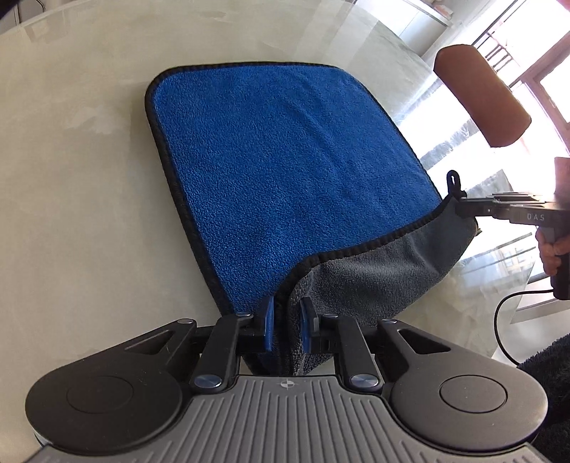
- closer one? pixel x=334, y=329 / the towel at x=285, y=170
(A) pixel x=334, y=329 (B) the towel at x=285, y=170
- A
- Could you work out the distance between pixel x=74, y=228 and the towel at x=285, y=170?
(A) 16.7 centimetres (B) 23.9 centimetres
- A
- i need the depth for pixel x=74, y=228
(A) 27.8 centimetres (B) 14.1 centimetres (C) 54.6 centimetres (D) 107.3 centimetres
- B
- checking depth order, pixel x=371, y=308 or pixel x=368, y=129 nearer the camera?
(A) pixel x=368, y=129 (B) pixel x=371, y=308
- B
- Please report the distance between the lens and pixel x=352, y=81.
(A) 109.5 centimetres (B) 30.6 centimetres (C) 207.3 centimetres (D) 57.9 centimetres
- B
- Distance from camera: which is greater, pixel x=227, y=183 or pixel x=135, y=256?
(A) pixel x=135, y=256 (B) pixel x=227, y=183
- B
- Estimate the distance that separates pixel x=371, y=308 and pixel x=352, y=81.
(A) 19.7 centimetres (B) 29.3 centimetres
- B
